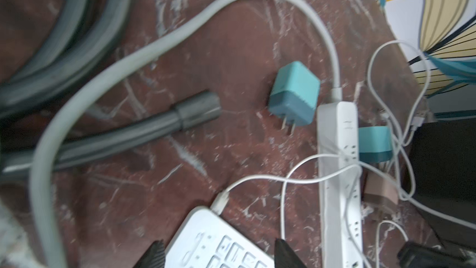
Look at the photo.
Input: Quick check: fingertips to the teal charger at 293,98, along the approach axis, how far? Tell me briefly.
Output: 10.4 cm from the fingertips.
Input: I want to point straight at the teal charger at 293,98. In my camera view, up or down? Answer in a sentence.
Output: It has to go up to point at the teal charger at 293,98.
Input: Should the jaws be shifted right to match up with the teal charger at 293,98? Return a boolean.
Output: True
